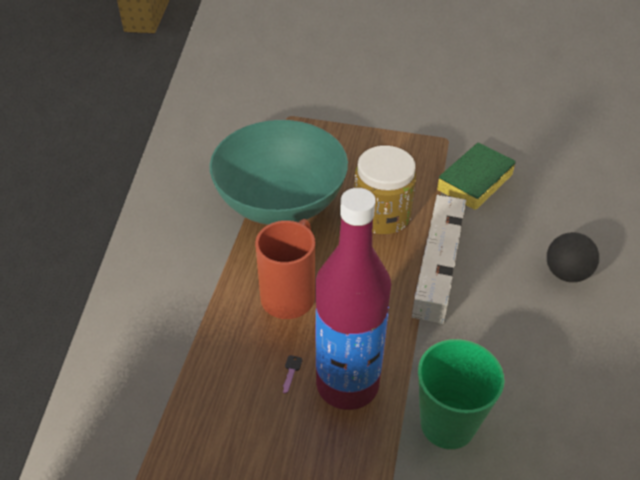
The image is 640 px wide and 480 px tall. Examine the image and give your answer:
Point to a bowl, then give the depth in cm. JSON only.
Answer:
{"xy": [278, 170], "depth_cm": 111.0}

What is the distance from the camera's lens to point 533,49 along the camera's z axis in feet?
4.456

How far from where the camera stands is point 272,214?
3.170ft

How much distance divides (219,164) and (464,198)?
0.360 meters

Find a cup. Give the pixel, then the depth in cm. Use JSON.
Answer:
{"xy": [457, 387], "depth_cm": 82.9}

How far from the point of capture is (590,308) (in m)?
0.945

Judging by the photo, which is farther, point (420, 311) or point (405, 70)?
point (405, 70)

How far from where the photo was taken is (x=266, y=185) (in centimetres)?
109.6

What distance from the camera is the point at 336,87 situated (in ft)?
4.182

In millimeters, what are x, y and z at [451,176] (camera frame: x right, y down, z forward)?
(194, -94, 1074)

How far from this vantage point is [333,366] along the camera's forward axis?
78.5 cm

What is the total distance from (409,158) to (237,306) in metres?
0.306

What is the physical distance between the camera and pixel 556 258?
3.091 feet

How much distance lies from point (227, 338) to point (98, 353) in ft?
0.520

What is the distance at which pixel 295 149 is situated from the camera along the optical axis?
3.632 feet

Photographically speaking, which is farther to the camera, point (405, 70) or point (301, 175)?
point (405, 70)

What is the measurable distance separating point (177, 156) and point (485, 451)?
0.645 m

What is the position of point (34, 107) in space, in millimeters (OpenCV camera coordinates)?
(-875, -406, 2232)

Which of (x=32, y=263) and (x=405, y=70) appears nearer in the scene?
(x=405, y=70)
